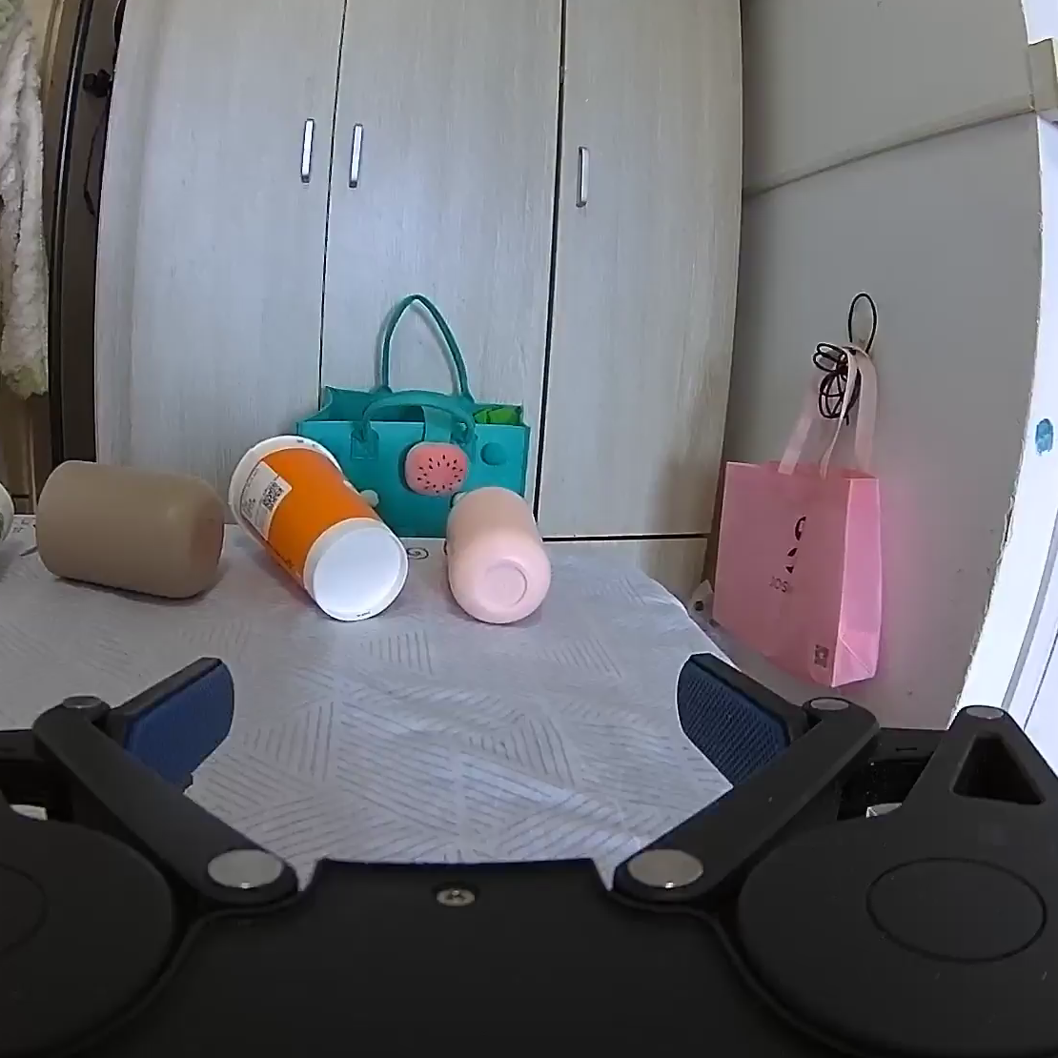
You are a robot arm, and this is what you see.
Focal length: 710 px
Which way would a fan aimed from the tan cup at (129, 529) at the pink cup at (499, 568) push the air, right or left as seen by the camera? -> right
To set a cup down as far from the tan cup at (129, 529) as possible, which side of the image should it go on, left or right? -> right
